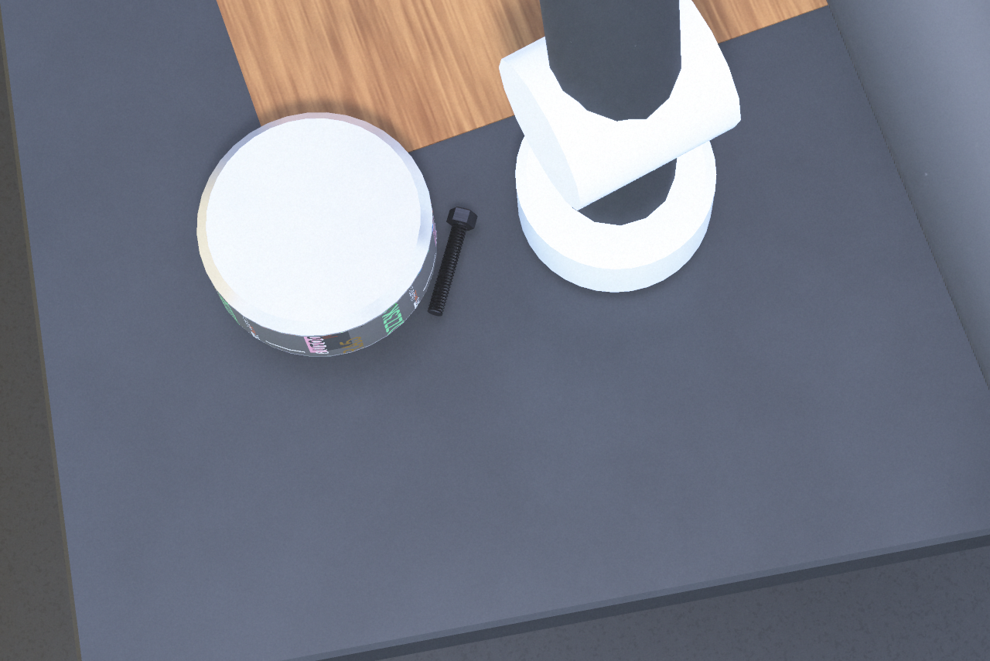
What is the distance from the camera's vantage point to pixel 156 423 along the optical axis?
2.565 ft

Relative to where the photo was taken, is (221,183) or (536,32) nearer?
(221,183)

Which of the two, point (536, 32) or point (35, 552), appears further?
point (35, 552)

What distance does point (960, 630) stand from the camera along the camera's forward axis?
1425 mm

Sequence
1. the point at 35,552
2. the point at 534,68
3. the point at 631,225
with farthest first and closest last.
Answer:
1. the point at 35,552
2. the point at 631,225
3. the point at 534,68

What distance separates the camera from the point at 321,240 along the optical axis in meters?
0.76

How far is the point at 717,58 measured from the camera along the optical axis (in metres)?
0.68

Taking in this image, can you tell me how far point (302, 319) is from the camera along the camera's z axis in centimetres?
75.3

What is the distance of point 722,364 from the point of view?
78.0cm

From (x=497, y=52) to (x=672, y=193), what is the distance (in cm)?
10.1

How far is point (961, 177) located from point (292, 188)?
0.41 meters

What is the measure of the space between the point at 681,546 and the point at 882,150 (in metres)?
0.17

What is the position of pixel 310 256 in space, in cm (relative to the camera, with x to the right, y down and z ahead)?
(-6.6, -2.6, 76.0)

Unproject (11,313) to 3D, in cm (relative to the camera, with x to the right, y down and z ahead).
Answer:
(-34.2, -1.2, 151.5)

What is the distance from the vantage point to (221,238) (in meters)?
0.76

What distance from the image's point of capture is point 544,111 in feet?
2.20

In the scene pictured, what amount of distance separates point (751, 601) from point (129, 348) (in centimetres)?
73.6
